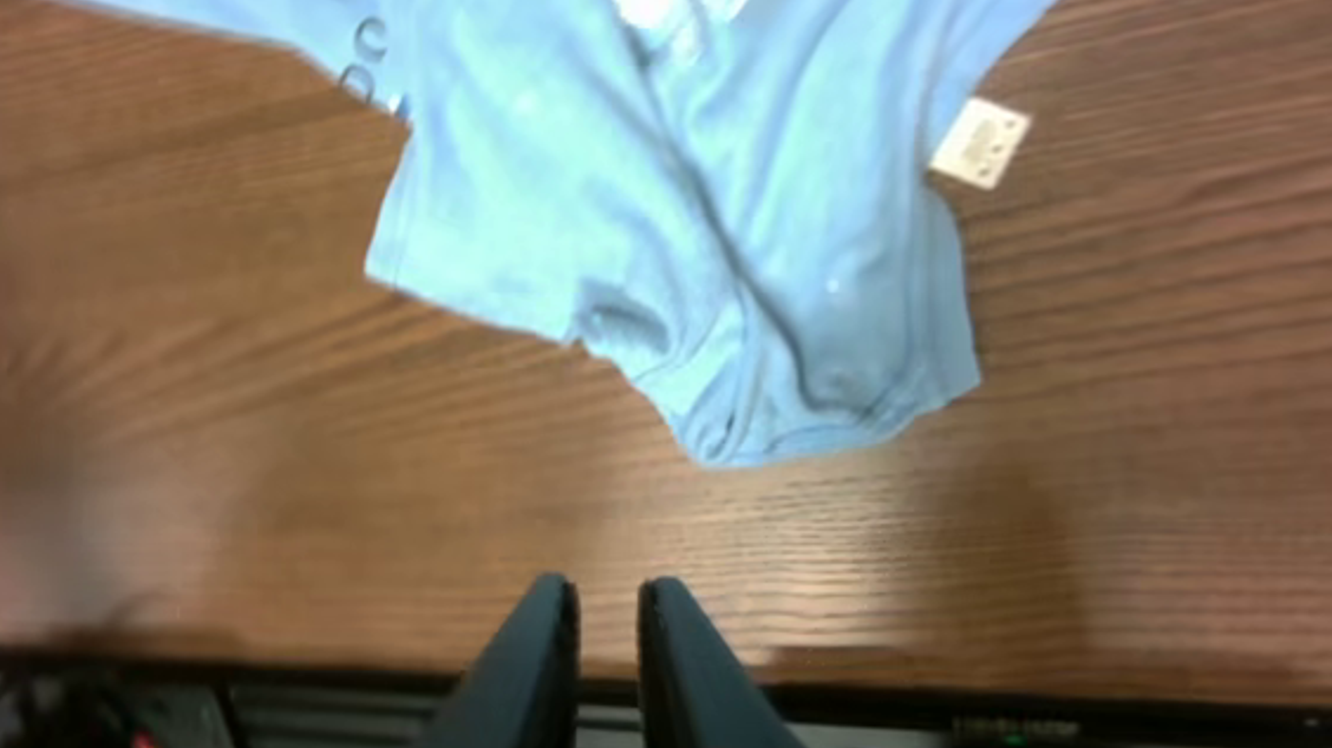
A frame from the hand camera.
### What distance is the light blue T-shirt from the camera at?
The camera is 0.286 m from the light blue T-shirt.

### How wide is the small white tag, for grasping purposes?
About 0.023 m, judging by the image.

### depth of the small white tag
Approximately 0.265 m.

